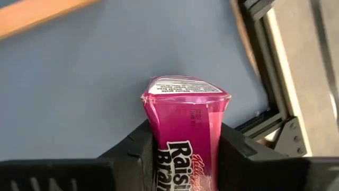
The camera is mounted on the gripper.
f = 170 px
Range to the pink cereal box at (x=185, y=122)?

7.6 centimetres

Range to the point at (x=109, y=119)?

19.3 centimetres

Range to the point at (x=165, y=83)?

9.9 centimetres

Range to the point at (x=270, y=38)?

20.8 centimetres

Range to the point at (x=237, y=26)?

20.8 centimetres

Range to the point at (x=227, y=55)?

21.3 centimetres

